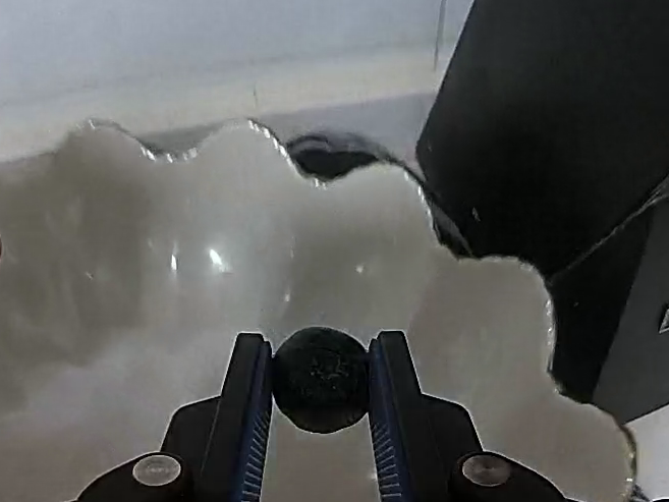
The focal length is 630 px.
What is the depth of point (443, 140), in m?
0.273
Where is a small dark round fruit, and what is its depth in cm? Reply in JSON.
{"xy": [319, 370], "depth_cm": 11.9}
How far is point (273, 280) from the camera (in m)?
0.238
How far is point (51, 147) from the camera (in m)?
0.277
